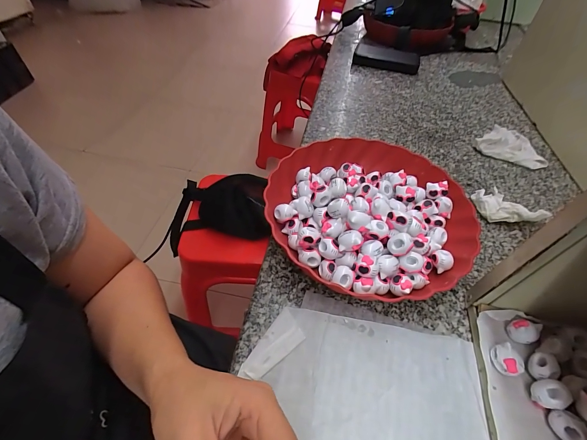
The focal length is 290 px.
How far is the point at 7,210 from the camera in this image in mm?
174

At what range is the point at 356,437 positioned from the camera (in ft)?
0.766

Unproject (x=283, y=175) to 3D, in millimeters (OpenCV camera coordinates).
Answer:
(-13, -59, 385)

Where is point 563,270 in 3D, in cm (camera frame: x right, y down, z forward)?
(21.7, 4.1, 23.3)

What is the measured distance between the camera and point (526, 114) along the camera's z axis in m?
0.640

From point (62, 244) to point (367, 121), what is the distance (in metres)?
0.516

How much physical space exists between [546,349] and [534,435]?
0.240 feet

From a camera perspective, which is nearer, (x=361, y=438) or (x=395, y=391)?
(x=361, y=438)

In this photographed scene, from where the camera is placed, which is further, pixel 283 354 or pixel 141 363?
pixel 283 354

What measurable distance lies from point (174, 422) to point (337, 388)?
14.8cm

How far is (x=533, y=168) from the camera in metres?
0.497

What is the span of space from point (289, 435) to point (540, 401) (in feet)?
0.742

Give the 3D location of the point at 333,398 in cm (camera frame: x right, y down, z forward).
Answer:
(3.4, 15.3, 24.9)

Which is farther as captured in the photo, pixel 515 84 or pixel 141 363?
pixel 515 84

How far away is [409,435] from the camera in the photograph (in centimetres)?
23.7

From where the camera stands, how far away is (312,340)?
27.9 cm

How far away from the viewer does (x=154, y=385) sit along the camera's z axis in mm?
179

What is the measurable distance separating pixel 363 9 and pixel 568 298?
0.948m

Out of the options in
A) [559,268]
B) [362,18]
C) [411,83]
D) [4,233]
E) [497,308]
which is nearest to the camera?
[4,233]

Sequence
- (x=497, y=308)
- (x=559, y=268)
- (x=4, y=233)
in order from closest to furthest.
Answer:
(x=4, y=233) < (x=559, y=268) < (x=497, y=308)

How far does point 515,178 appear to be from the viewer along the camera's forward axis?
0.477 metres

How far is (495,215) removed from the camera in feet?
1.308

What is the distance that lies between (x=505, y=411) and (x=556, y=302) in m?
0.107
